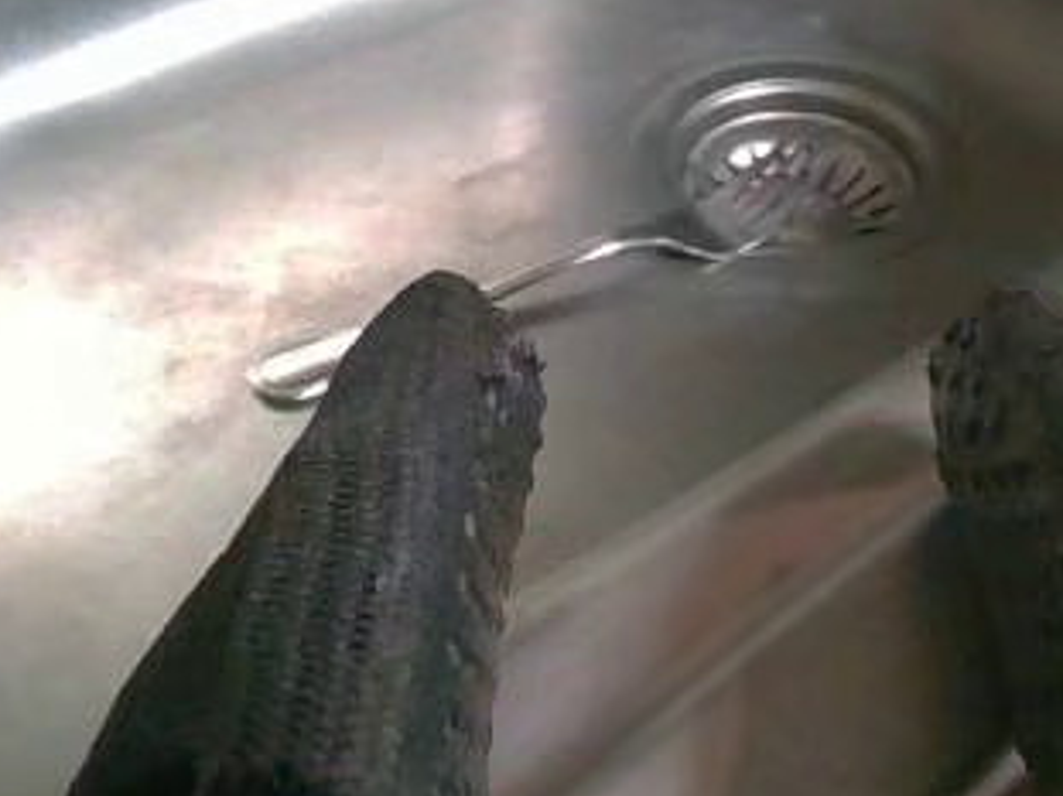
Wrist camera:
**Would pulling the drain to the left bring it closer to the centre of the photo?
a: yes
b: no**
a

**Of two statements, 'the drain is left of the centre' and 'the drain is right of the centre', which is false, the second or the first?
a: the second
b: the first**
b

